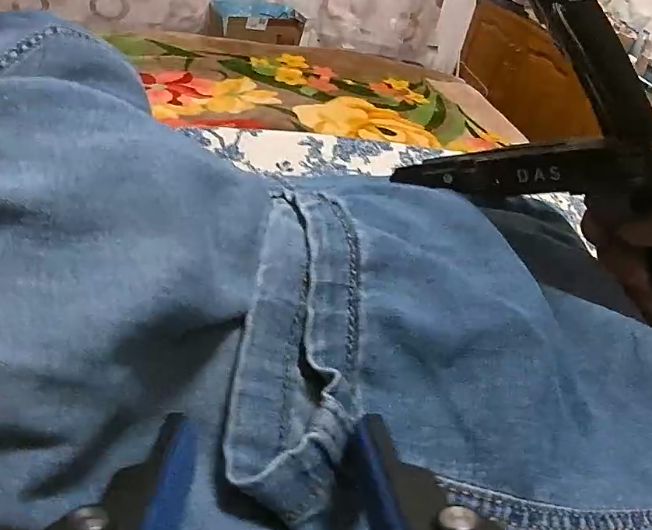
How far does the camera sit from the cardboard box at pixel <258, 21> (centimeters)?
161.2 centimeters, roughly.

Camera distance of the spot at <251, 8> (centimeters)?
The camera is 164.4 centimeters from the spot at <251, 8>.

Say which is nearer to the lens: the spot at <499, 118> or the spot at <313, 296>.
Pretty sure it's the spot at <313, 296>.

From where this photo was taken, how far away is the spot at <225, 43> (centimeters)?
119.2 centimeters or so.

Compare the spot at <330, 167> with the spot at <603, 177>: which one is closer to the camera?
The spot at <603, 177>, I think.

